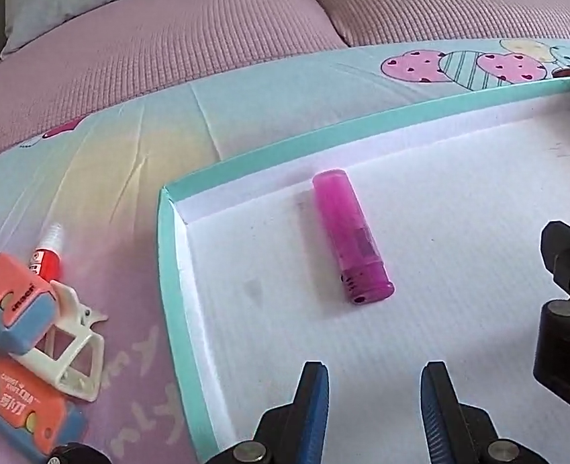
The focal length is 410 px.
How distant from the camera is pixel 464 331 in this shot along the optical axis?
16.1 cm

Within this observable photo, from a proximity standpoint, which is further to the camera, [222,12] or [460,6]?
[222,12]

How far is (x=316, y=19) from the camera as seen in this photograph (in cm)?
47.2

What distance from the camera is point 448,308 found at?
0.169m

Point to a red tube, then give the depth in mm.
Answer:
(47,257), 225 mm

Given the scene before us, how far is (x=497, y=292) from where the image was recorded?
16.9cm

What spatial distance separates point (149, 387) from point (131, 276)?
0.066 meters

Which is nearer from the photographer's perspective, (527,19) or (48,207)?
(48,207)

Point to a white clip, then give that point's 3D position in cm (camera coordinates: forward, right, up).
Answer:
(67, 355), at (16.8, -10.4, -5.3)

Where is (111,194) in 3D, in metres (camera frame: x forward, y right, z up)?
(0.268, -0.121, 0.028)

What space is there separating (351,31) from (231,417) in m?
0.449

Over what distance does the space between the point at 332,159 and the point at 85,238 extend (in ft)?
0.536

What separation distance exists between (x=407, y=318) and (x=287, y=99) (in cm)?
19.6

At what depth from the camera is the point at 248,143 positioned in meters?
0.270

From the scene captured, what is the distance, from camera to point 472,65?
0.299 m

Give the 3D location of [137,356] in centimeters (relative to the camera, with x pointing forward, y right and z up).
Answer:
(18.9, -7.5, -5.8)

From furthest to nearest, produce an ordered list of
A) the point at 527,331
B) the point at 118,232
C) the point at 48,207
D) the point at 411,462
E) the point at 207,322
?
the point at 48,207 > the point at 118,232 > the point at 207,322 > the point at 527,331 > the point at 411,462

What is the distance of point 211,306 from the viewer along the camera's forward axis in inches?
7.67

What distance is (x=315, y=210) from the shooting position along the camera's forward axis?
0.221m
